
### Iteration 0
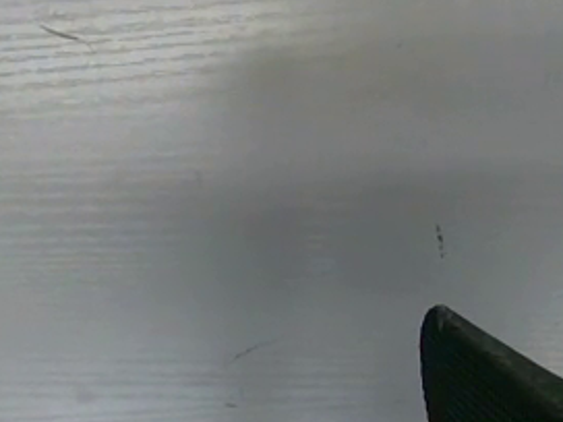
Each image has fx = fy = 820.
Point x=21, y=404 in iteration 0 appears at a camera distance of 288 mm.
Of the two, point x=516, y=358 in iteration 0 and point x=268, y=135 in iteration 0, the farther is point x=268, y=135 in iteration 0.

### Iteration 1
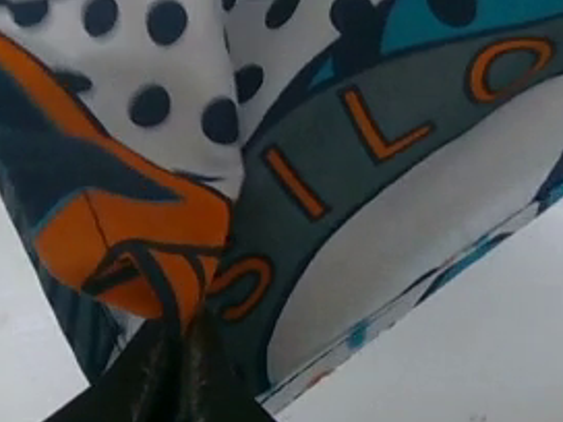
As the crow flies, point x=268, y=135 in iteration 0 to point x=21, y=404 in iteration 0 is 132 mm.
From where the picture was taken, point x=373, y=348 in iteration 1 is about 369 mm away.
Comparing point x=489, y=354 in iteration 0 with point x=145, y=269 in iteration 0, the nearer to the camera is point x=489, y=354 in iteration 0.
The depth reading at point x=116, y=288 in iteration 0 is 282 mm.
